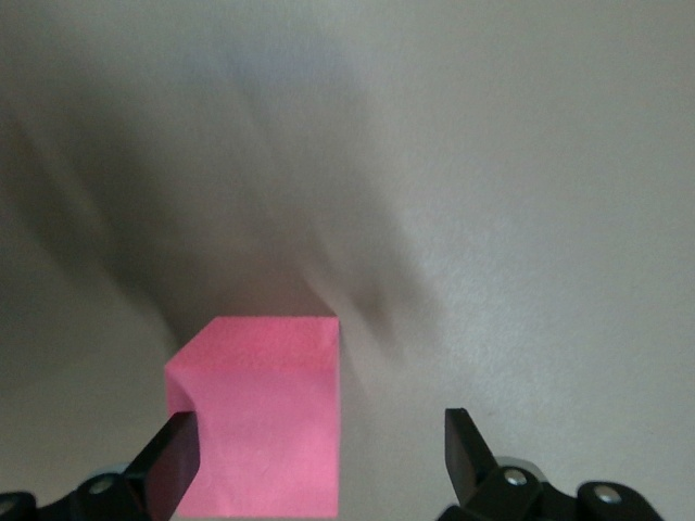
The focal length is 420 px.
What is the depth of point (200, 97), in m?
0.184
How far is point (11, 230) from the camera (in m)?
0.195
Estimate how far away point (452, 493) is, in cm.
21.7
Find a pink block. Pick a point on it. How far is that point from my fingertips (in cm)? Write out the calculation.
Where the fingertips would meet: pixel (322, 415), depth ≈ 16.4 cm
Pink block: pixel (256, 377), depth ≈ 14.4 cm
Ahead = object depth - fingertip depth = 14.4 - 16.4 = -2.0 cm
Right of the fingertips ≈ -2.1 cm
Down from the fingertips ≈ -2.0 cm
Distance = √(ahead² + right² + down²) = √((-2.0)² + (-2.1)² + (-2.0)²) = 3.5 cm
